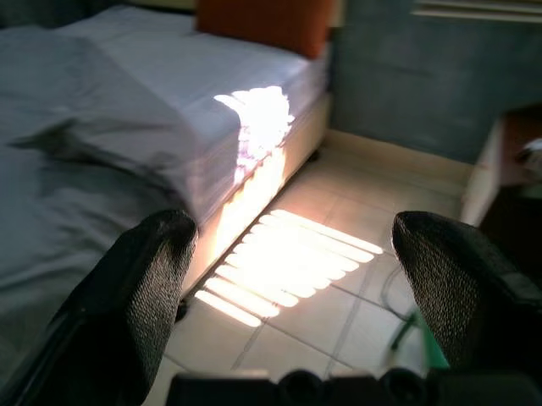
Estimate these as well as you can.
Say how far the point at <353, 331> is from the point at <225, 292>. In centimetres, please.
35.4 centimetres

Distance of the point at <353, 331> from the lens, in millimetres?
869 millimetres

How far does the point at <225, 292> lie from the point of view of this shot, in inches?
37.6 inches

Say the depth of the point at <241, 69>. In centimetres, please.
94.1 centimetres

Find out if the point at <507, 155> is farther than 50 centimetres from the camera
yep

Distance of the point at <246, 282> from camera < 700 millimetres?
nope

